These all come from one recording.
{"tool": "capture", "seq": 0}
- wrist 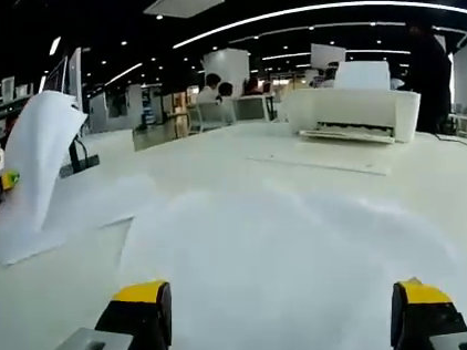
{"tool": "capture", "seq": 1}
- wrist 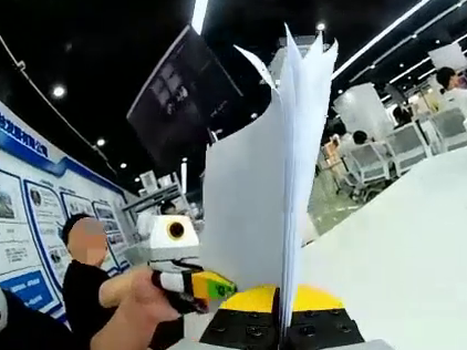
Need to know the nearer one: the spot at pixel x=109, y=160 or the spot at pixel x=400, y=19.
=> The spot at pixel x=400, y=19.
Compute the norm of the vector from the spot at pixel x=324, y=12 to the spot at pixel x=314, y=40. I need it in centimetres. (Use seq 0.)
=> 127 cm.
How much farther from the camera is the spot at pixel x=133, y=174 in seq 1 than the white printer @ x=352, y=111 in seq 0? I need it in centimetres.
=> 469 cm.
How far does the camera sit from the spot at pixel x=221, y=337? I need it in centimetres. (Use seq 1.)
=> 6 cm.
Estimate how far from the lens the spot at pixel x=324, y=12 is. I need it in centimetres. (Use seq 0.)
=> 363 cm.
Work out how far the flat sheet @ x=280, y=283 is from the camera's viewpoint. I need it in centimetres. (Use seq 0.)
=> 15 cm.
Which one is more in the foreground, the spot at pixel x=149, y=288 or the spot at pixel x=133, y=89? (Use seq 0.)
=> The spot at pixel x=149, y=288.
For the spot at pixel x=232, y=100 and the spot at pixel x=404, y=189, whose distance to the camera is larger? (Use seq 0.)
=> The spot at pixel x=232, y=100.
